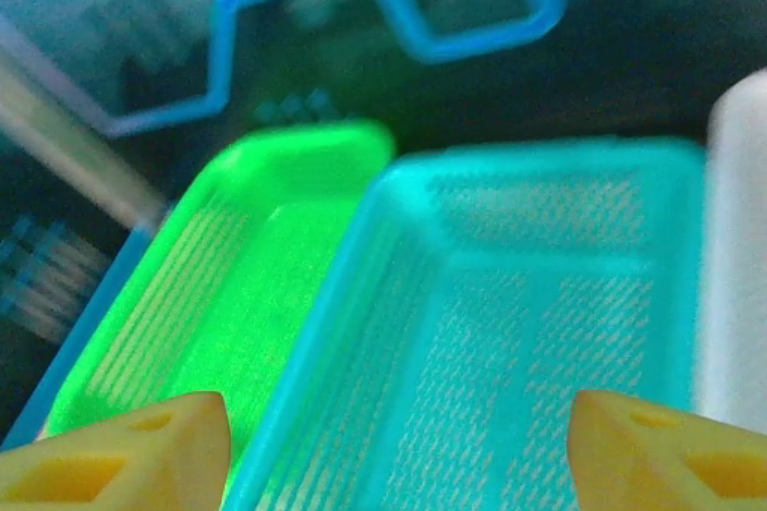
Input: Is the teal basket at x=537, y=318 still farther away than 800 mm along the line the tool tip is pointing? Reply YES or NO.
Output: NO
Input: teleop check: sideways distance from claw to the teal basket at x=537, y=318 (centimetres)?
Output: Right by 12 cm
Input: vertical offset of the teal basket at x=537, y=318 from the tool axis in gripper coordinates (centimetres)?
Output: Down by 22 cm
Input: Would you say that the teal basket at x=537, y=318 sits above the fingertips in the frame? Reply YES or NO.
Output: YES
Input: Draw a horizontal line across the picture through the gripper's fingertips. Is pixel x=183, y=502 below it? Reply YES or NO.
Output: YES
